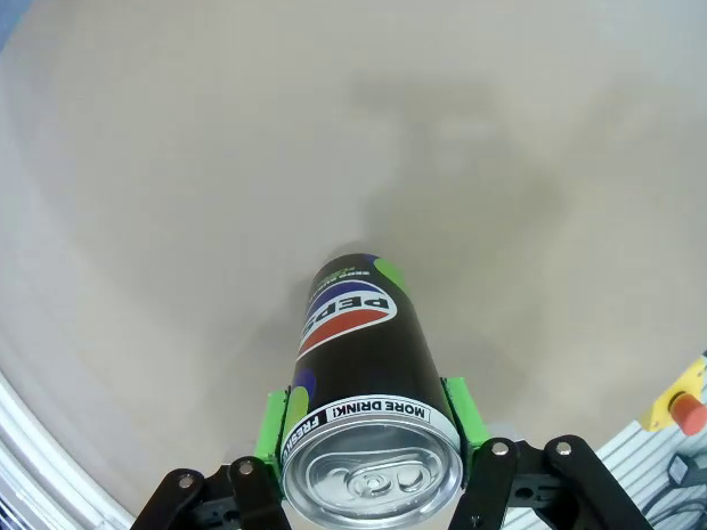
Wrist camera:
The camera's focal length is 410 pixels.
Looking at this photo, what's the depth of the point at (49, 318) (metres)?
0.275 metres.

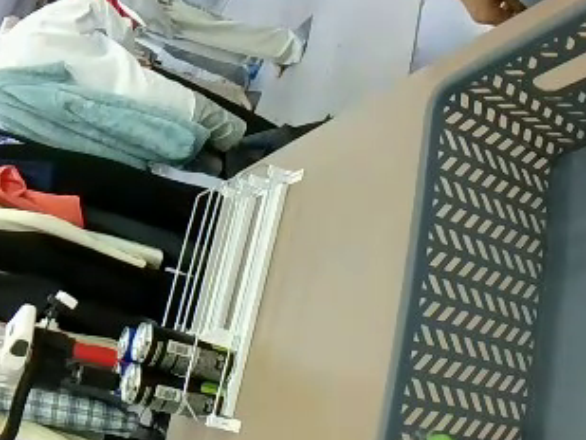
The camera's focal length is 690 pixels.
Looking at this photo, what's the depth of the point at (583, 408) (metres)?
0.434 metres.

